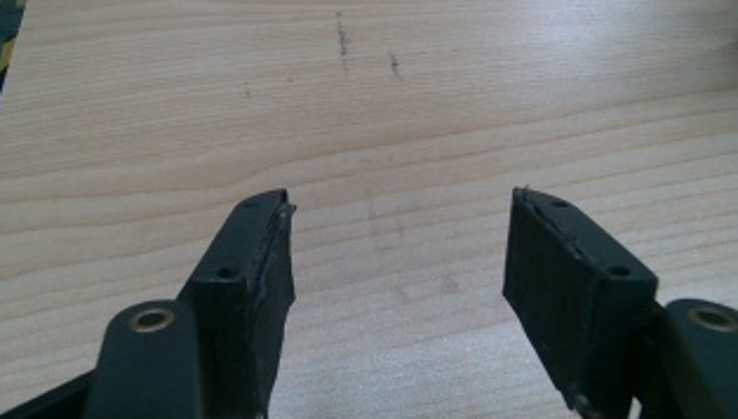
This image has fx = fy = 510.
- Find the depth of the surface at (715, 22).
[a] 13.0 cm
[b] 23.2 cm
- [b] 23.2 cm
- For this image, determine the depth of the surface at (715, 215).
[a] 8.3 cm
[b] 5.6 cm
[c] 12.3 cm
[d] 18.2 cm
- [d] 18.2 cm
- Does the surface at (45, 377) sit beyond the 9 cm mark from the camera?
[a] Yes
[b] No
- [a] Yes
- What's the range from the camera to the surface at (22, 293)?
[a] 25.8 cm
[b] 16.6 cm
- [b] 16.6 cm
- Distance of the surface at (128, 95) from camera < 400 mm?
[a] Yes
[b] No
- [a] Yes
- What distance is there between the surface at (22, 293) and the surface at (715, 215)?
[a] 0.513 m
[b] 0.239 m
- [b] 0.239 m
